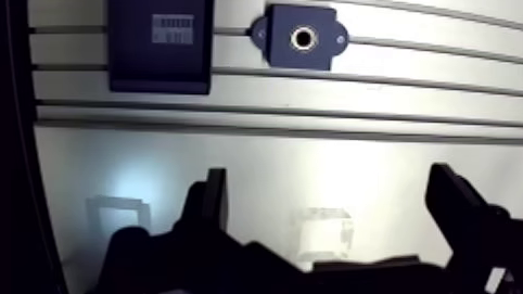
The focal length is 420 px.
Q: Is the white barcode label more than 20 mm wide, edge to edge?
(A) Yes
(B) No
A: (A)
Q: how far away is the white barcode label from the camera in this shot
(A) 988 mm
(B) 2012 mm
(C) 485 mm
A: (C)
